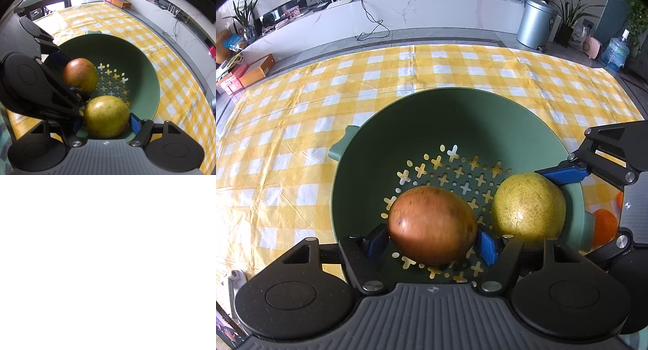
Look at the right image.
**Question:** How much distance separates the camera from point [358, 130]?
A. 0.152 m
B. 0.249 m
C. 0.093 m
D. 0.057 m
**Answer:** A.

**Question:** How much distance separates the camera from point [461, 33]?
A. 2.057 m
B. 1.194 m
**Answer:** B.

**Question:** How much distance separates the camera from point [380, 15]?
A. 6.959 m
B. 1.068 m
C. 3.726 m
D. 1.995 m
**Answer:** B.

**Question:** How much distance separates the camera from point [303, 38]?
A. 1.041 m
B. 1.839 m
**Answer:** A.

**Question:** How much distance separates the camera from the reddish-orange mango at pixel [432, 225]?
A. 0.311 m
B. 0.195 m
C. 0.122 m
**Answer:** C.

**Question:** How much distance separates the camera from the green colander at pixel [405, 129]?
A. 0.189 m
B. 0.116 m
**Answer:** A.

